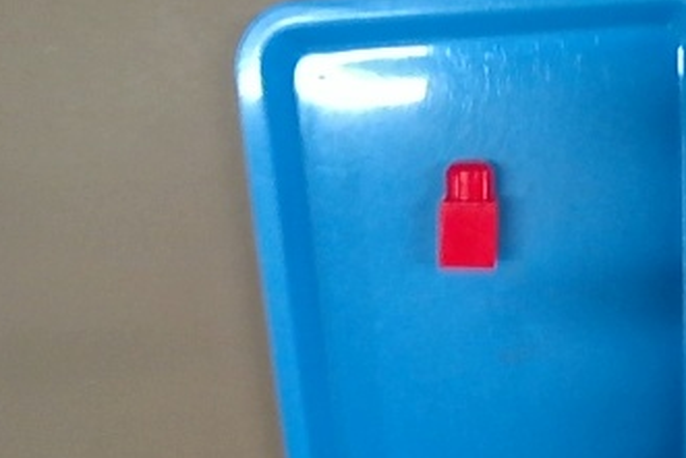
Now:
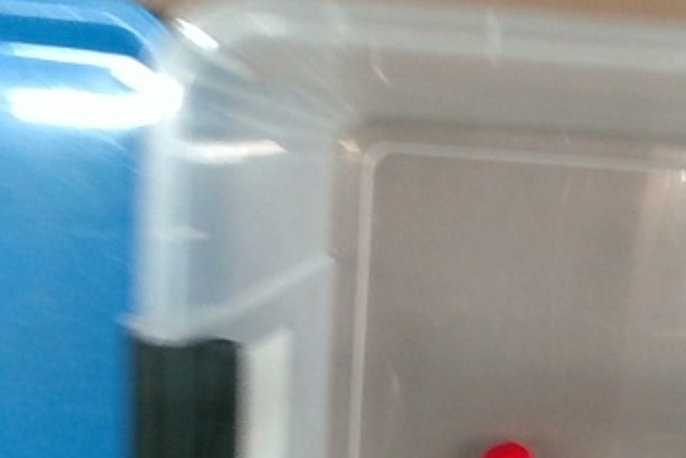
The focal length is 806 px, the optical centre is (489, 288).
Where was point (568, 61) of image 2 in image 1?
out of view
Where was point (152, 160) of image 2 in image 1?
out of view
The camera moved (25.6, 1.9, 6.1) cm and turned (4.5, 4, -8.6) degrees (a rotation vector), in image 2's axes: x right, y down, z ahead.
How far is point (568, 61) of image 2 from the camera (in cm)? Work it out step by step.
Match in image 1: out of view, so can't triangulate
Estimated depth ≈ 23.1 cm
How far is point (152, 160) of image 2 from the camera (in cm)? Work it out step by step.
Match in image 1: out of view, so can't triangulate
Estimated depth ≈ 23.6 cm
